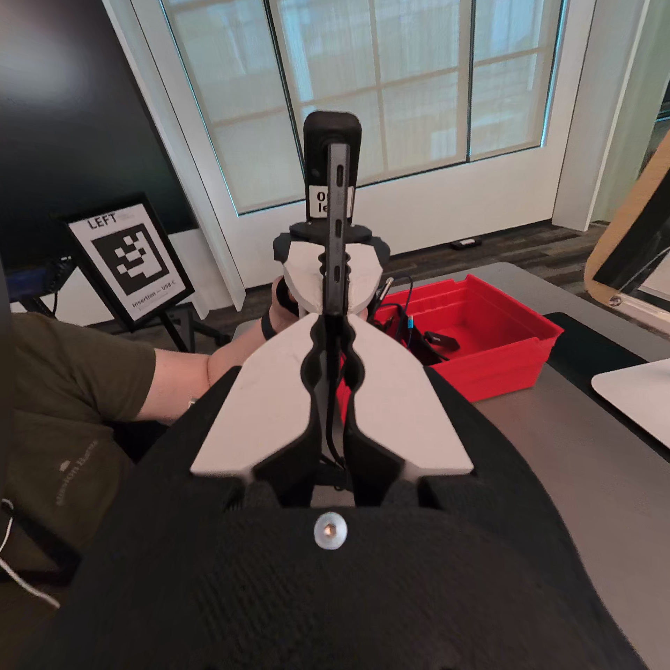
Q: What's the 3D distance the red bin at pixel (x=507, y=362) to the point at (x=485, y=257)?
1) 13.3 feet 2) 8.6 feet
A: 2) 8.6 feet
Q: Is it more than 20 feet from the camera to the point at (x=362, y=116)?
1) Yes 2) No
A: 2) No
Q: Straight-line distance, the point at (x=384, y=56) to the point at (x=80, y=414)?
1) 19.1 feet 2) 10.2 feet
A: 2) 10.2 feet
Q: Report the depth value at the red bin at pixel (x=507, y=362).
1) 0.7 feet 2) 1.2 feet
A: 2) 1.2 feet
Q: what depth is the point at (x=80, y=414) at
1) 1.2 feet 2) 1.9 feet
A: 1) 1.2 feet
